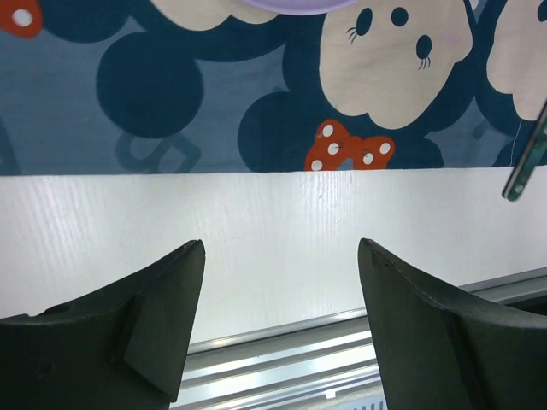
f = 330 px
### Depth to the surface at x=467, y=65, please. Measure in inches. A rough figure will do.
11

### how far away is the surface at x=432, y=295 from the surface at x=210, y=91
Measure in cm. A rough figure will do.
21

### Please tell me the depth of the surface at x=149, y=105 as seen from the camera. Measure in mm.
240

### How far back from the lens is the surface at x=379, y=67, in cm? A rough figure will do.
27

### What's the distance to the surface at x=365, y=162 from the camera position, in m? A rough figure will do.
0.29

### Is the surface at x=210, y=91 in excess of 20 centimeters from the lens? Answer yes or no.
yes

